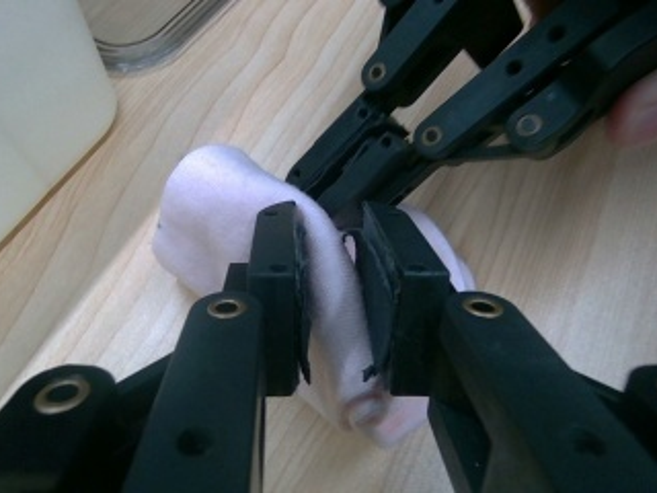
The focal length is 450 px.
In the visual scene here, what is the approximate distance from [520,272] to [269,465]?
101 millimetres

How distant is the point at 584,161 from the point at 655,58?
84 mm

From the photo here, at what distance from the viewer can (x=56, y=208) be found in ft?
0.545

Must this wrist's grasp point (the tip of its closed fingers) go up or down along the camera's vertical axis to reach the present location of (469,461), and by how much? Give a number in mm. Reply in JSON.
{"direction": "down", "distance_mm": 28}

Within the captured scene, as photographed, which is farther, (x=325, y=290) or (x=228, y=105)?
(x=228, y=105)

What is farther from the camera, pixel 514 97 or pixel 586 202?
pixel 586 202

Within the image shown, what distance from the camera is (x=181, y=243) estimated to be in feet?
0.379

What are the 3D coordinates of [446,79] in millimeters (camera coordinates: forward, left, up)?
(200, -52, 74)

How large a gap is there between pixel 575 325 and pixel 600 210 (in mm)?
48

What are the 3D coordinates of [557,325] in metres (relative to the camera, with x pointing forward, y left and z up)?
(0.145, -0.072, -0.025)

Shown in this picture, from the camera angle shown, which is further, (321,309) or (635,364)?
(635,364)

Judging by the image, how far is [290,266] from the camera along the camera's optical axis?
0.072m

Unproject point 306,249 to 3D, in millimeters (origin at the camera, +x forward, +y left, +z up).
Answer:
(94, 5, -1)

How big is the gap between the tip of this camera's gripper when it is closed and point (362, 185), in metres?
0.024

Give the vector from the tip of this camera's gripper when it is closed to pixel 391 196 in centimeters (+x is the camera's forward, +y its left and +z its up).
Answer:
(1.7, -1.6, 1.6)

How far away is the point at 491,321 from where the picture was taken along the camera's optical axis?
65 millimetres

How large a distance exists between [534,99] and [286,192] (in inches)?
2.37

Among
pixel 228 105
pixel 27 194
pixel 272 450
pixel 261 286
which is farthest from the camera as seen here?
pixel 228 105

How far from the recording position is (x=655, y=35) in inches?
3.61

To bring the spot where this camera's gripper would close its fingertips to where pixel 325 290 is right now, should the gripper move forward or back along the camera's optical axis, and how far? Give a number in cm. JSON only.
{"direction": "back", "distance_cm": 2.1}

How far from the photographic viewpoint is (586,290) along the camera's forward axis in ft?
0.493

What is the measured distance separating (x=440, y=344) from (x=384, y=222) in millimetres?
25

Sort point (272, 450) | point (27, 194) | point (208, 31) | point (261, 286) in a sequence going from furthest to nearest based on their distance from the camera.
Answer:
point (208, 31) > point (27, 194) > point (272, 450) > point (261, 286)

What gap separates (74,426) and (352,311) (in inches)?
2.16

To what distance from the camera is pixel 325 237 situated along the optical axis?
95 mm

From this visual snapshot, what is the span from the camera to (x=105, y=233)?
0.527ft

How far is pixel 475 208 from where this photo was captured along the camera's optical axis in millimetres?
167
